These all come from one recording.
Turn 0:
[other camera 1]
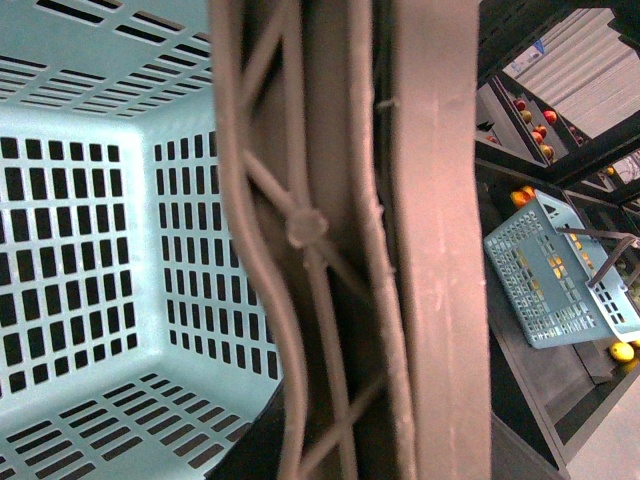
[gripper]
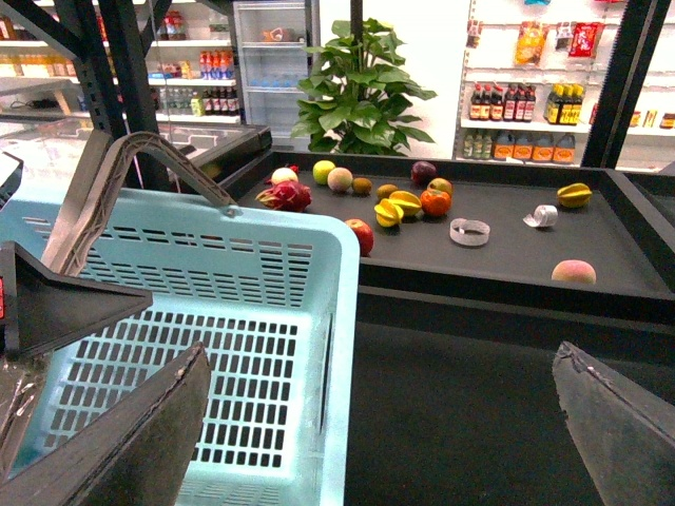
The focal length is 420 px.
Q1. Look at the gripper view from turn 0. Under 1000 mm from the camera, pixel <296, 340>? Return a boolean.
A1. true

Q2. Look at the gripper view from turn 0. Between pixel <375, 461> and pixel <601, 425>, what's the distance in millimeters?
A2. Approximately 531 mm.

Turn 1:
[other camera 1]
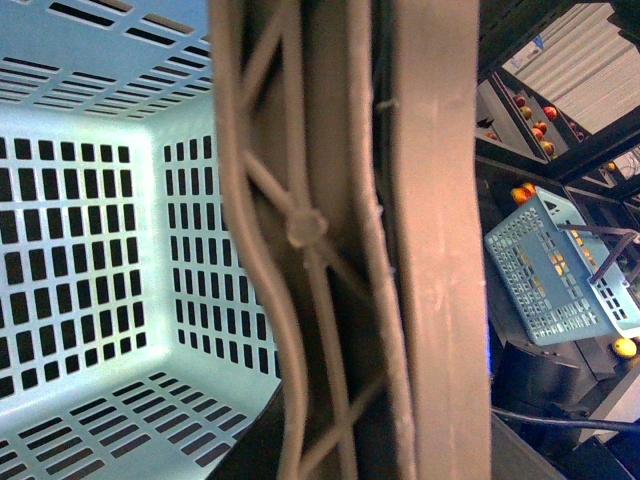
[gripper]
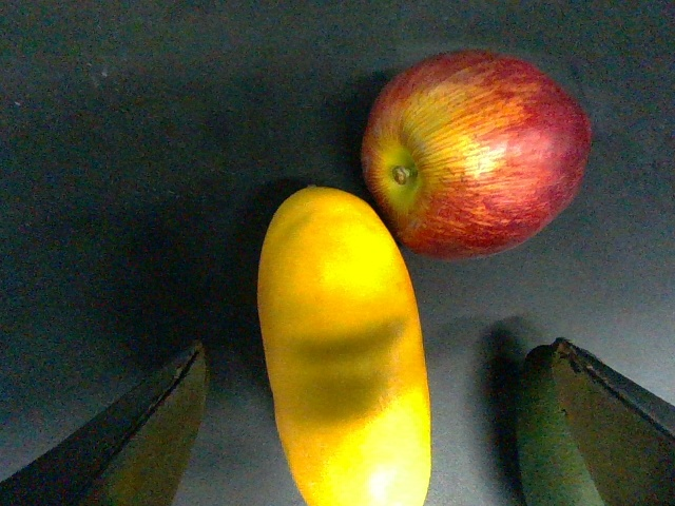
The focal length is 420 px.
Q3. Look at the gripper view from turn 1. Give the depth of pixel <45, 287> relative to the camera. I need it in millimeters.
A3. I'd say 163 mm.

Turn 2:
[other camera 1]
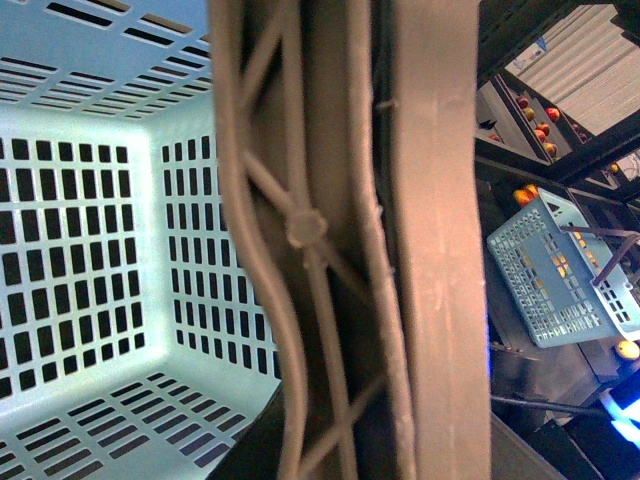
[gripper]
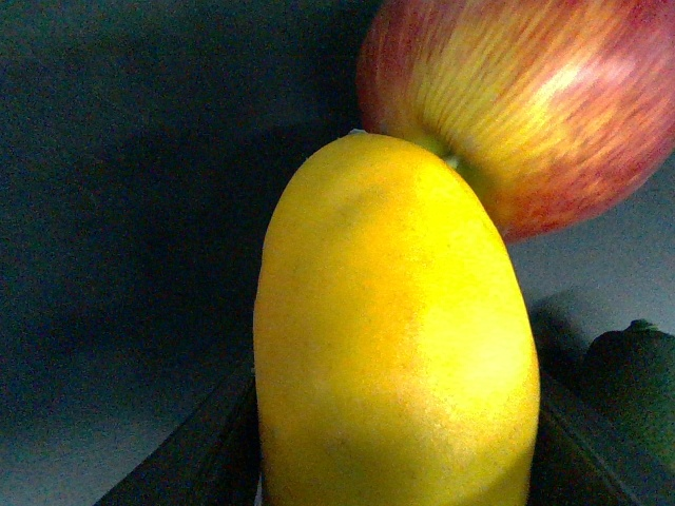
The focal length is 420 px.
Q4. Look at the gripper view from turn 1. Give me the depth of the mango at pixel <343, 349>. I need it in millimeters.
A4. Looks like 120 mm.

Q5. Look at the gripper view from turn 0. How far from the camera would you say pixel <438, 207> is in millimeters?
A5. The depth is 1174 mm.

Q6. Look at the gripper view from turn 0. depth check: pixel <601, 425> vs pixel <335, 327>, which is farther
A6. That's pixel <335, 327>.

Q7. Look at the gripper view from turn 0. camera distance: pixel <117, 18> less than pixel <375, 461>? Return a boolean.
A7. false

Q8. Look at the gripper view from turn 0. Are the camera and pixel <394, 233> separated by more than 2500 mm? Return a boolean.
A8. false

